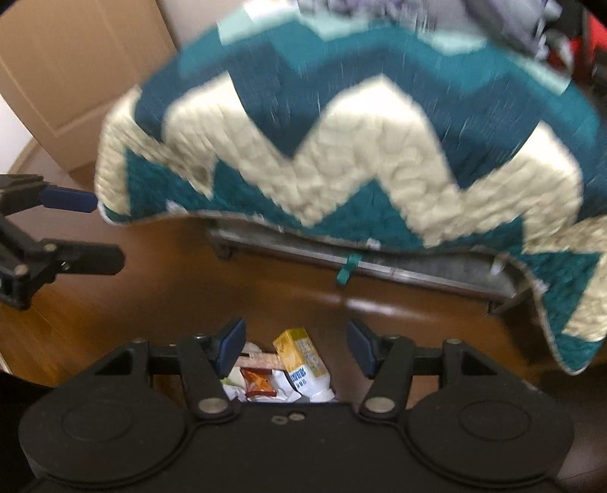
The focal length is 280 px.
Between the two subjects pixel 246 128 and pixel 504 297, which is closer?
pixel 246 128

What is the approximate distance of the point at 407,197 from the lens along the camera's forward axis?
22.2 centimetres

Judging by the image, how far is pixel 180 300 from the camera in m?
0.552

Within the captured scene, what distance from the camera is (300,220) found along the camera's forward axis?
0.307 metres

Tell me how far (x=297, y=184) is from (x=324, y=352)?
0.321 m

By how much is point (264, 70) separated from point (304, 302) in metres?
0.393

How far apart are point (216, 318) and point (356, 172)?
0.411 meters

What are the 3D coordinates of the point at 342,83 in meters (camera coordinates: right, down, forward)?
(0.036, -0.140, 0.194)

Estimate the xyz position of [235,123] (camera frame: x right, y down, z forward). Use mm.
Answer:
(-51, -111, 211)

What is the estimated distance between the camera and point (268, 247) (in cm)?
45.7

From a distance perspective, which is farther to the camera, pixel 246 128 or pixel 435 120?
pixel 246 128

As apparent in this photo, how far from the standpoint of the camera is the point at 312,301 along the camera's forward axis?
0.514 metres

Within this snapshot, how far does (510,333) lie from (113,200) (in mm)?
716

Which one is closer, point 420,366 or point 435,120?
point 420,366

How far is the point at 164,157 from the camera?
284 millimetres

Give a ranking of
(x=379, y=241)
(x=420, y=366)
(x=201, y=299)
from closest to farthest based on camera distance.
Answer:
(x=420, y=366), (x=379, y=241), (x=201, y=299)

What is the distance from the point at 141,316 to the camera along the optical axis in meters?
0.549

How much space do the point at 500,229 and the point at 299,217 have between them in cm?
20.8

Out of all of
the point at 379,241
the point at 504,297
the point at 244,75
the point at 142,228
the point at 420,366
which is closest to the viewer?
the point at 420,366

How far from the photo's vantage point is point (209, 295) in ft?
1.795

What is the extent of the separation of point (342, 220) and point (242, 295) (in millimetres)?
318

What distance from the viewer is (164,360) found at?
8.5 cm

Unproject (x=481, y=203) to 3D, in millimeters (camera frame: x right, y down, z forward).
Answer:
(154, -46, 197)
